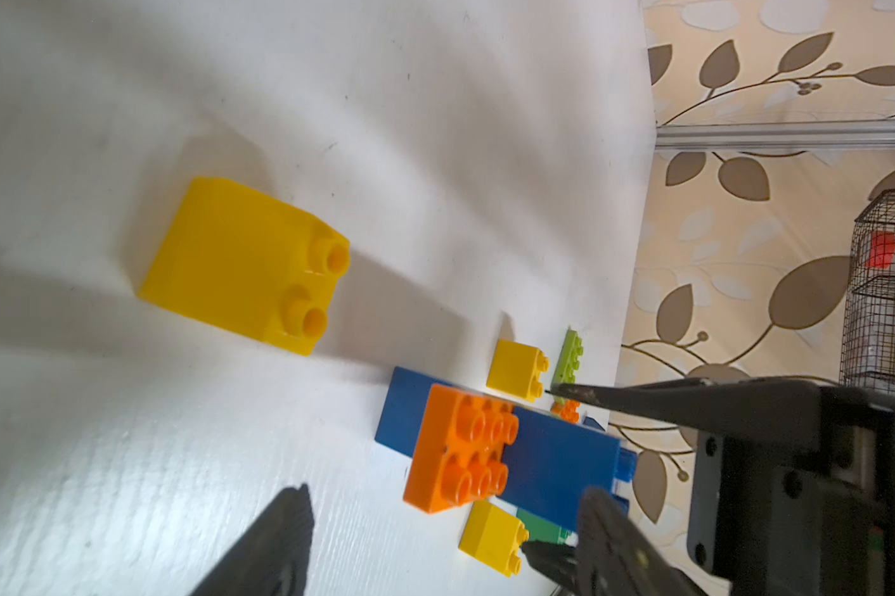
Prompt: Suppose an object were set at the exact midpoint of the blue brick at [558, 456] and the yellow brick at [250, 264]. Would it show up right of the blue brick at [558, 456] in the image?
Response: no

Prompt: Knock the yellow brick at [250, 264] into the orange brick at [470, 425]: which way does the orange brick at [470, 425] go on camera, left or right?
Response: right

Prompt: Suppose the lens is sharp at the distance of the yellow brick at [250, 264]. Is the blue brick at [558, 456] blurry from being behind the focus or in front of the focus?
Response: behind the focus

